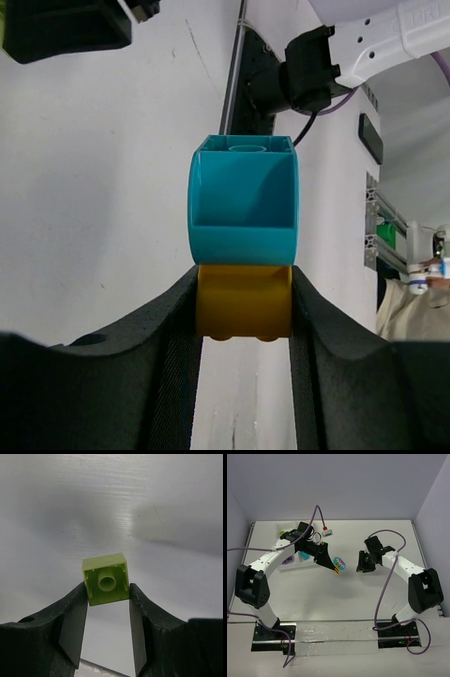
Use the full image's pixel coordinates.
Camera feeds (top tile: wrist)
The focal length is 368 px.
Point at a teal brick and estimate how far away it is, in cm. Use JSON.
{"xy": [243, 201], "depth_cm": 10.7}
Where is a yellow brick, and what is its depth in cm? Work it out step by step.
Location: (243, 317)
Edge pixels: (243, 335), (244, 265)
Span in pixels = sqrt((244 - 243)**2 + (335 - 265)**2) = 70 px
Actual span ~ 2.2 cm
Distance from the camera = focal length * actual span / span in pixels = 368 * 2.2 / 70 = 11.6 cm
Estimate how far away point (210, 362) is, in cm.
42.5
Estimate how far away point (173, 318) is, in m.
0.092
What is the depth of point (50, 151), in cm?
30.1
